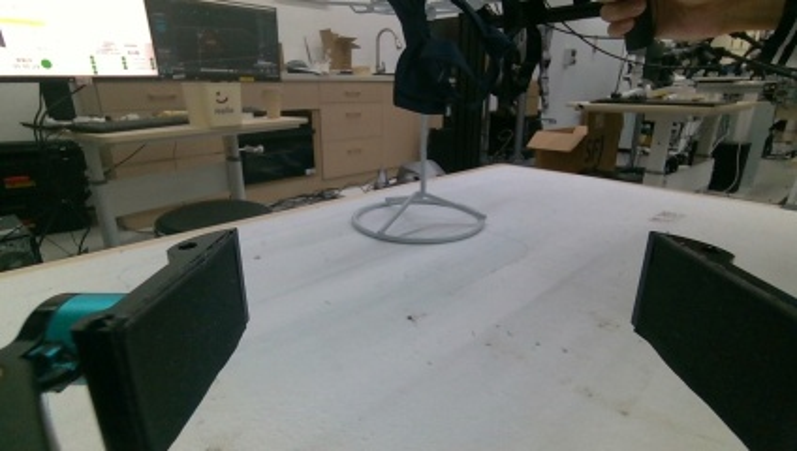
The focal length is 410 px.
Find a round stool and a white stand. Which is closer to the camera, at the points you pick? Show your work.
Round stool: at (205, 213), depth ~ 118.5 cm
White stand: at (421, 198), depth ~ 47.9 cm
Comparison: 47.9 < 118.5
Closer to the camera: white stand
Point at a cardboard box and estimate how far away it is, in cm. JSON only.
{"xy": [574, 149], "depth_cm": 218.3}
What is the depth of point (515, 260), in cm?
33.2
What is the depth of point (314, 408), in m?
0.178
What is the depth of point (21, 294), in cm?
27.2
